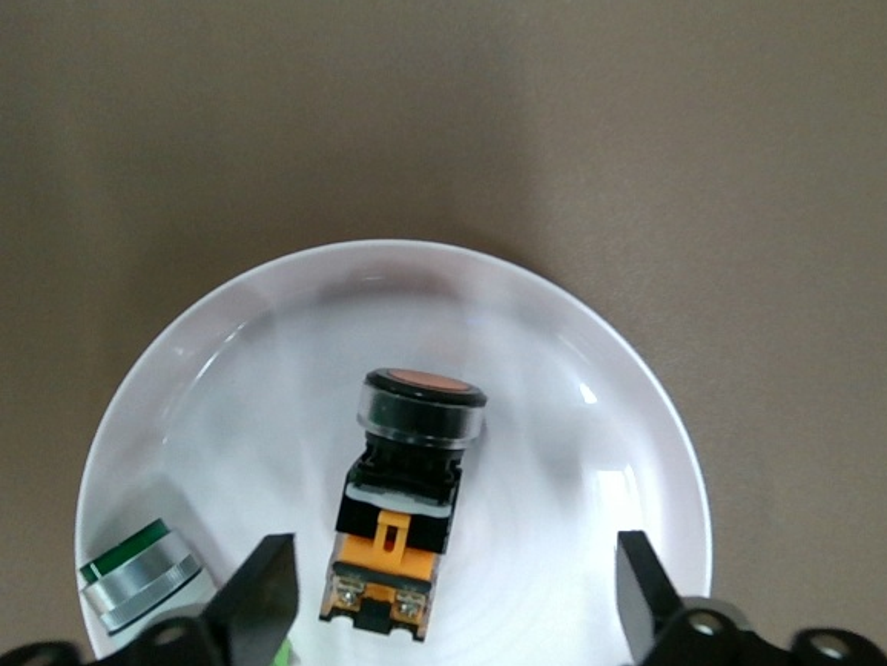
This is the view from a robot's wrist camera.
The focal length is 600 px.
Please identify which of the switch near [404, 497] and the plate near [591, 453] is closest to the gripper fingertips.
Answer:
the switch
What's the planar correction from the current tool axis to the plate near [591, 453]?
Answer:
right 4.0 cm, up 2.1 cm
